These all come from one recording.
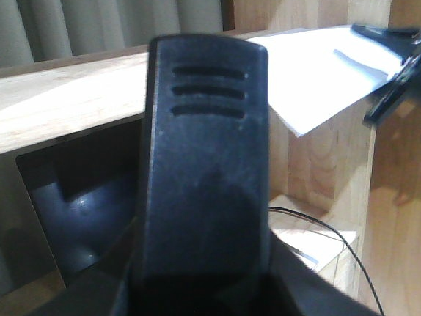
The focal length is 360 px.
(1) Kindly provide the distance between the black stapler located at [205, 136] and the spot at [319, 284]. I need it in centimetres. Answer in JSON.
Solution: {"value_cm": 4.2}
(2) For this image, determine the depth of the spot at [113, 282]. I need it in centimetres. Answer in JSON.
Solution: {"value_cm": 7.6}
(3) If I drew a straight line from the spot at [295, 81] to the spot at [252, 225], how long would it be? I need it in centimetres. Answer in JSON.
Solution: {"value_cm": 31.7}
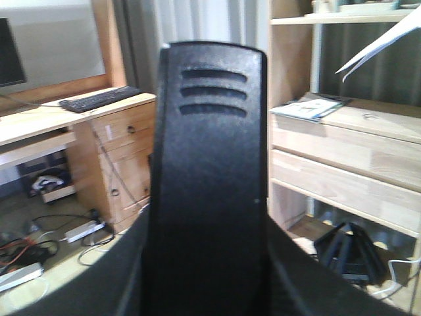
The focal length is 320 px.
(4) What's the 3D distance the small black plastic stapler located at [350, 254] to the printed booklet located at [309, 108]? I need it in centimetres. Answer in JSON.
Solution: {"value_cm": 62.0}
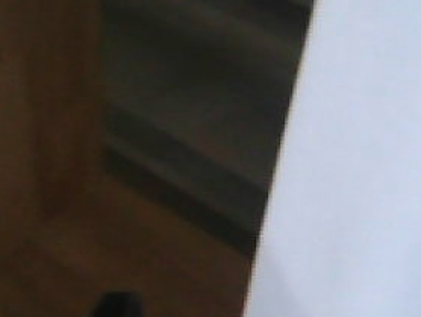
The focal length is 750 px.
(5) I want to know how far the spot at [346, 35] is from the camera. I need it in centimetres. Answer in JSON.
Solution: {"value_cm": 6.9}
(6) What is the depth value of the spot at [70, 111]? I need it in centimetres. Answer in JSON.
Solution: {"value_cm": 60.7}
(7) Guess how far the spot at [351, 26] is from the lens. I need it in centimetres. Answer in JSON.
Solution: {"value_cm": 6.8}
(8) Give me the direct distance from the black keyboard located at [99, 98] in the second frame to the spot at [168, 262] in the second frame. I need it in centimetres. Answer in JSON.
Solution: {"value_cm": 178.6}
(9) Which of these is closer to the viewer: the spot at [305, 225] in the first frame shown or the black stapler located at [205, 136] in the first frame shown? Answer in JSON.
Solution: {"value": "black stapler located at [205, 136] in the first frame shown"}
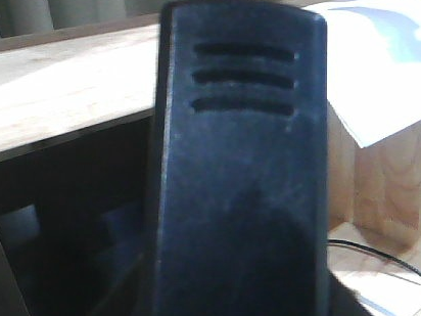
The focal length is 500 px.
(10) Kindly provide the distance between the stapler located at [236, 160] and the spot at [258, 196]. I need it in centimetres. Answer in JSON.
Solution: {"value_cm": 0.7}
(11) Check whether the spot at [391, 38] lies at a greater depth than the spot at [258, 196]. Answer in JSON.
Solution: {"value": true}
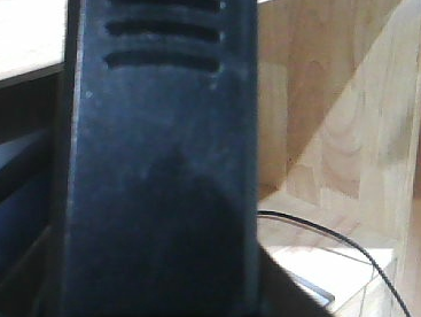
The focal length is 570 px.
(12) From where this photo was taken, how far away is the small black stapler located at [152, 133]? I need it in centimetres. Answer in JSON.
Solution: {"value_cm": 8.7}
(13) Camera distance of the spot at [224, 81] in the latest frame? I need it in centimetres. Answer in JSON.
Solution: {"value_cm": 9.0}
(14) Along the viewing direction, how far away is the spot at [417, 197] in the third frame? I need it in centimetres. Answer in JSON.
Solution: {"value_cm": 6.3}
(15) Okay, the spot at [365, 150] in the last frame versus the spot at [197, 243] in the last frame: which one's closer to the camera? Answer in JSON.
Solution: {"value": "spot at [197, 243] in the last frame"}
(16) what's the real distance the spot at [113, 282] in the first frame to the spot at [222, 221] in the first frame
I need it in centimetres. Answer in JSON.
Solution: {"value_cm": 2.8}
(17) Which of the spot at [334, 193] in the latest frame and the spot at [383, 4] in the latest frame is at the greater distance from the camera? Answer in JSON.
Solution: {"value": "spot at [334, 193] in the latest frame"}
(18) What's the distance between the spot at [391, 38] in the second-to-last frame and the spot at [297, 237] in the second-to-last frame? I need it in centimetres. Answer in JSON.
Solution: {"value_cm": 36.5}
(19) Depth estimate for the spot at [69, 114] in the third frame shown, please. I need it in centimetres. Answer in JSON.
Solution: {"value_cm": 60.7}
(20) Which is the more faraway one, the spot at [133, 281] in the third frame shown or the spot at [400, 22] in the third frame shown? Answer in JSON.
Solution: {"value": "spot at [133, 281] in the third frame shown"}
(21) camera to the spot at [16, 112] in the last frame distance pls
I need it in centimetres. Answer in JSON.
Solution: {"value_cm": 59.0}
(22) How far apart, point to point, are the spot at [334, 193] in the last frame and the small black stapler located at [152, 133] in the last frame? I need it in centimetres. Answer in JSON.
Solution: {"value_cm": 67.2}
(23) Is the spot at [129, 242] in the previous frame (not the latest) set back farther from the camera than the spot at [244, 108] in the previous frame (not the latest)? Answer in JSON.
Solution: {"value": true}
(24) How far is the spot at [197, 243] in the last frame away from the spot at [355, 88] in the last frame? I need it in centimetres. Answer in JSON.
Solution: {"value_cm": 59.7}
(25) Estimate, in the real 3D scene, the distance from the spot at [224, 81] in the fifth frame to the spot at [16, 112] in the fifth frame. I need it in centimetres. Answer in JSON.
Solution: {"value_cm": 54.4}
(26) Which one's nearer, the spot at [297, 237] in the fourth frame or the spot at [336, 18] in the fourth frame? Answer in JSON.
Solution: {"value": "spot at [297, 237] in the fourth frame"}
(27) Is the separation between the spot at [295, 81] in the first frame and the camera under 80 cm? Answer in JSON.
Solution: {"value": true}
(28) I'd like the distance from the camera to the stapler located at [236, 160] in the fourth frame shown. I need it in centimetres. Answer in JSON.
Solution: {"value_cm": 8.9}
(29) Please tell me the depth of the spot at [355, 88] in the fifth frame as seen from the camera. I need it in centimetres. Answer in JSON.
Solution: {"value_cm": 65.6}
